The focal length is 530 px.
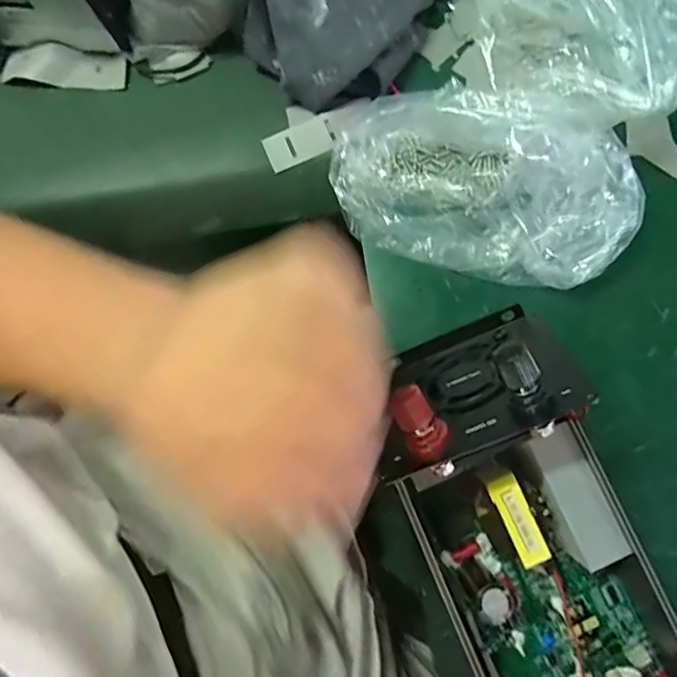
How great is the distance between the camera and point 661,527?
31.7cm

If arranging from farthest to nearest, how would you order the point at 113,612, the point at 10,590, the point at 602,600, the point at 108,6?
1. the point at 108,6
2. the point at 602,600
3. the point at 113,612
4. the point at 10,590

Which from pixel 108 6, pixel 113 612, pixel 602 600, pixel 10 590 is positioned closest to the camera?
pixel 10 590

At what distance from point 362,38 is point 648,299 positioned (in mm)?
253

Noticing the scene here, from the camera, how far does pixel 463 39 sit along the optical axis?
0.362m

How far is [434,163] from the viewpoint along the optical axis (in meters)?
0.349

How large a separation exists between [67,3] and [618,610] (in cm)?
49.6

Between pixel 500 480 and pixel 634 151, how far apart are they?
251 millimetres

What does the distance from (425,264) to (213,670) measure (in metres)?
0.264

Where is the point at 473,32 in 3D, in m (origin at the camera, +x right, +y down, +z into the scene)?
(0.100, -0.226, 0.361)

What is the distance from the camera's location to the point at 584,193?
313mm

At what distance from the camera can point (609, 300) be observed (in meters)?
0.330

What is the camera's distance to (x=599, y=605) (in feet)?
1.002

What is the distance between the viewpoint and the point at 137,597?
26.9 centimetres

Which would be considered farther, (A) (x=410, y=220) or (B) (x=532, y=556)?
(A) (x=410, y=220)

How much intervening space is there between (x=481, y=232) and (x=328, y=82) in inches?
5.56

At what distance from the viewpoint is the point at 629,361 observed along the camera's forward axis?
0.325 m

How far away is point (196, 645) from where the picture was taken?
0.314m

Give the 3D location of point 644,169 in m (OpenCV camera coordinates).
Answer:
(0.216, -0.119, 0.344)

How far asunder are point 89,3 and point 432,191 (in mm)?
251

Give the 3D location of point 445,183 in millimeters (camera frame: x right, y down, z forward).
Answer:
(74, -106, 345)

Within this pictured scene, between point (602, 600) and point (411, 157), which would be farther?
point (411, 157)

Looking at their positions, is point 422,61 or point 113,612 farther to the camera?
point 422,61
